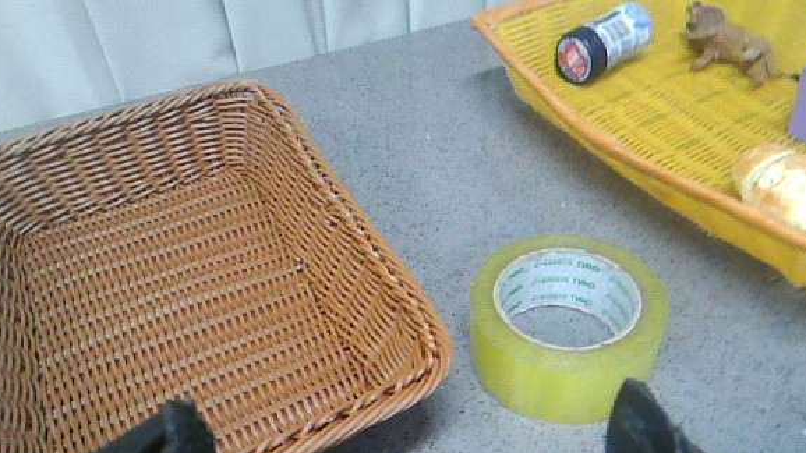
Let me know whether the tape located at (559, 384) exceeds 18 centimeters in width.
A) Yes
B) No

B) No

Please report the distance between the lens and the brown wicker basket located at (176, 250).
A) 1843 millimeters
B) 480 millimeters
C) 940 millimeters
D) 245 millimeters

B) 480 millimeters

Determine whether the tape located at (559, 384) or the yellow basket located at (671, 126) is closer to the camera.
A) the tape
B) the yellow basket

A) the tape

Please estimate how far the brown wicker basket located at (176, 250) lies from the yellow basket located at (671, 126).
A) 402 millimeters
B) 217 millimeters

A) 402 millimeters

